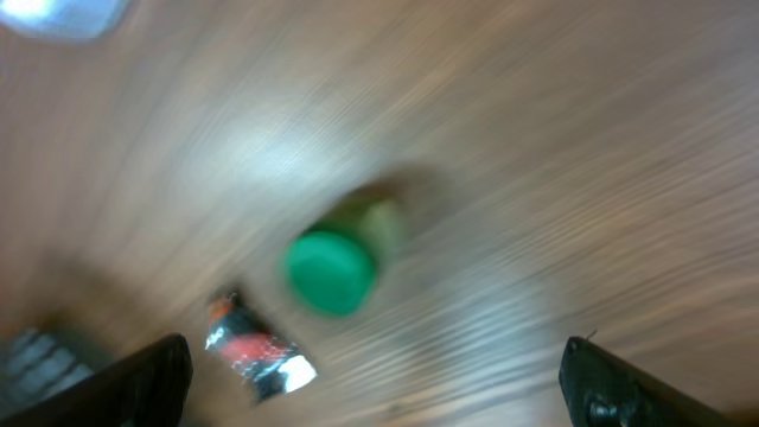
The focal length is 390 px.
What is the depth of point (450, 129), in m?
0.280
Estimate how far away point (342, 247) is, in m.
0.248
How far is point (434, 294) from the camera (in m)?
0.340
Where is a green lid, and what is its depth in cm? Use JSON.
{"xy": [327, 262], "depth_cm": 25.1}
